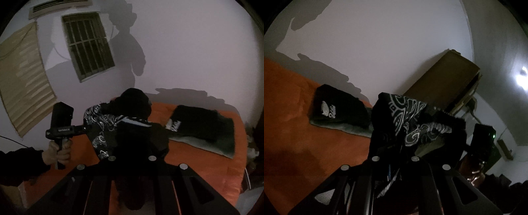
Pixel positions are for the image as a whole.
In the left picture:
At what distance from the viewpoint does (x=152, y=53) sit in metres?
0.750

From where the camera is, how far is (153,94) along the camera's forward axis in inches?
39.68

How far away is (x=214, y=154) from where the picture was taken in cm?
35.6

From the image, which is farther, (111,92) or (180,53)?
(111,92)

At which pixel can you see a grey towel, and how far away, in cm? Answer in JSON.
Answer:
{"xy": [214, 145], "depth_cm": 34.8}

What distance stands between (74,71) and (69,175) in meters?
1.129

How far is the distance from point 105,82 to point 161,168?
4.156 ft

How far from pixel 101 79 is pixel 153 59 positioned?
0.669 m

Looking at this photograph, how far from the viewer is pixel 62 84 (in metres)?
0.847

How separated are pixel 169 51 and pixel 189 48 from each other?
0.533 feet

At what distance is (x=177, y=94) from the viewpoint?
845 millimetres

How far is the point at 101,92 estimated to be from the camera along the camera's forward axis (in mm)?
1201

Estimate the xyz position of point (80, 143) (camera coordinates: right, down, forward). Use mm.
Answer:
(-431, 271, 759)

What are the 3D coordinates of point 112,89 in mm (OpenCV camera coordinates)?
(-249, -288, 1312)

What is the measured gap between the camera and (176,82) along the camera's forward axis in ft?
2.577

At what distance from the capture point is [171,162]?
43.0cm

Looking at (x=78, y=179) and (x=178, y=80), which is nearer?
(x=78, y=179)

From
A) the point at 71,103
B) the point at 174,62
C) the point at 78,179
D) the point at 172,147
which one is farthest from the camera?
the point at 71,103
